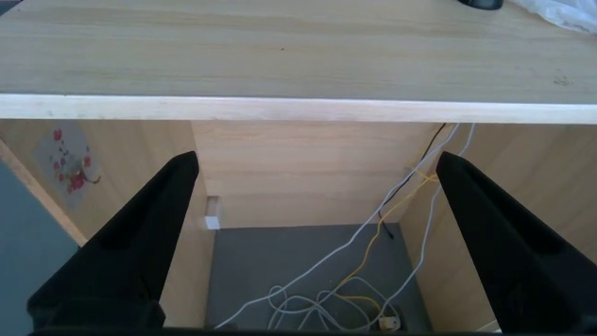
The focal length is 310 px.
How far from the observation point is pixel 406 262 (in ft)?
3.844

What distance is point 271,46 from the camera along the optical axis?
26.4 centimetres

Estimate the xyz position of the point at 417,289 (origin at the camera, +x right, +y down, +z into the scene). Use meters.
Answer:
(0.431, 0.441, 1.116)

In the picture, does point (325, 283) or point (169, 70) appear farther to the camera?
point (325, 283)

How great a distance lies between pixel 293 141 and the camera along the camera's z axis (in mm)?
915

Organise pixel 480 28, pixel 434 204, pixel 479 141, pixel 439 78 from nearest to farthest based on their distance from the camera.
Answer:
pixel 439 78 < pixel 480 28 < pixel 479 141 < pixel 434 204

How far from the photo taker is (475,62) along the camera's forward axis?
0.272 meters

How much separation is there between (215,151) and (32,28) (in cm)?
65.6

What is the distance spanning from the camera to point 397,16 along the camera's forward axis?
0.315 meters

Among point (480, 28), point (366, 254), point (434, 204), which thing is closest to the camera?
point (480, 28)

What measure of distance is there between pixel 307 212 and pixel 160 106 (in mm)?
1003

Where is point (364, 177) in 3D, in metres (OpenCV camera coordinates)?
(0.224, 0.037, 1.070)

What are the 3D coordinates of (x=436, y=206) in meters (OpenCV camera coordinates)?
(0.447, 0.126, 1.006)

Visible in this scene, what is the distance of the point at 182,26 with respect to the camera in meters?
0.277

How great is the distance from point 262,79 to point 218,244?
103.4 cm

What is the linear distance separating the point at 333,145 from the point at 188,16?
0.693 meters

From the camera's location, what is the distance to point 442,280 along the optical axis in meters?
0.986

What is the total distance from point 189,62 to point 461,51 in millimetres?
237

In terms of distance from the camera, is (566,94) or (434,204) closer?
(566,94)

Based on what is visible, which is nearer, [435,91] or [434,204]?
[435,91]

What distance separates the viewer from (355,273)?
44.62 inches

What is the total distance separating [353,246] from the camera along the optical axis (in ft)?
3.918

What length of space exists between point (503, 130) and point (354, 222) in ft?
2.169
